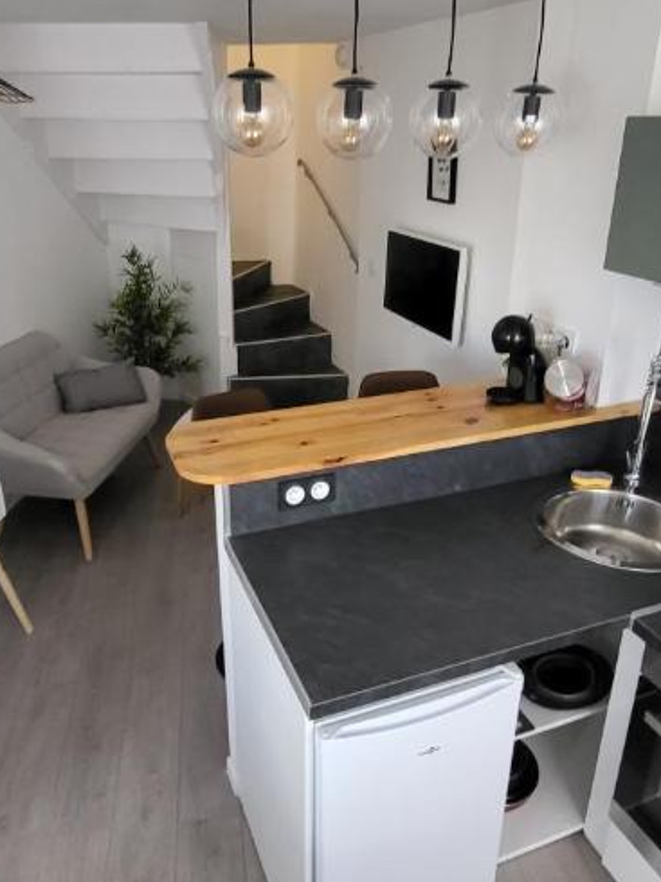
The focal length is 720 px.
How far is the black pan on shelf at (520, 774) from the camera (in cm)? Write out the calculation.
Edges: (523, 741), (512, 809)
True span ≈ 21.2 cm
Span in pixels = √((523 - 512)² + (809 - 741)²) = 69 px
Depth = focal length × true span / span in pixels = 720 × 21.2 / 69 = 221.2 cm
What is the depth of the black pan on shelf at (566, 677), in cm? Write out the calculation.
Edges: (523, 676), (612, 676)
True span ≈ 25.1 cm
Span in pixels = 612 - 523 = 89 px
Depth = focal length × true span / span in pixels = 720 × 25.1 / 89 = 203.1 cm
